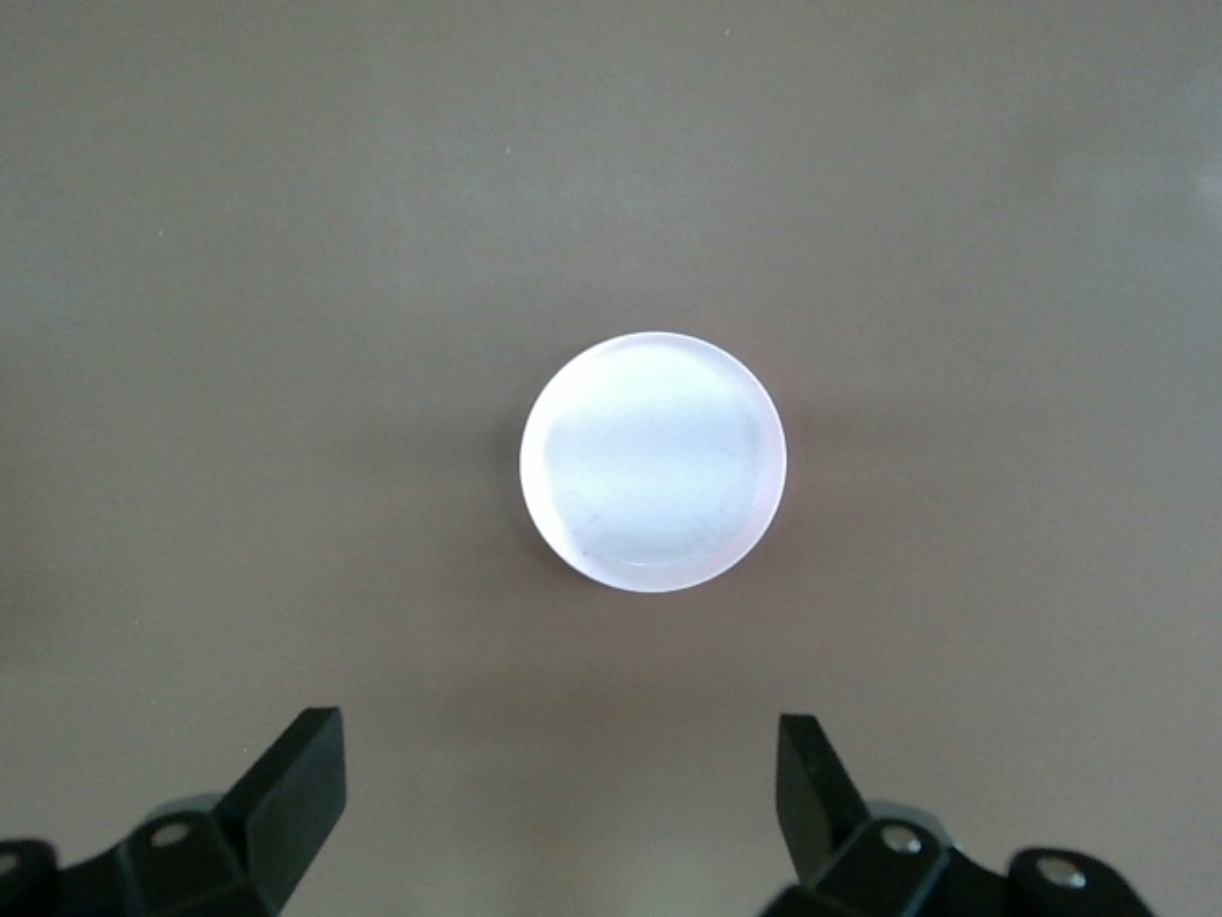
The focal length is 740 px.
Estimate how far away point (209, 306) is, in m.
0.507
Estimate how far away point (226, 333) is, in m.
0.510
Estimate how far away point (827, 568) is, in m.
0.552
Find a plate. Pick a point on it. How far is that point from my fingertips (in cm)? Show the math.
Where the fingertips would meet: at (566, 730), depth ≈ 16.4 cm
Plate: at (655, 438), depth ≈ 52.7 cm
Forward = object depth - fingertip depth = 52.7 - 16.4 = 36.3 cm
Right of the fingertips ≈ 3.9 cm
Down from the fingertips ≈ -7.6 cm
Straight-line distance = sqrt(forward^2 + right^2 + down^2) = sqrt(36.3^2 + 3.9^2 + (-7.6)^2) = 37.3 cm
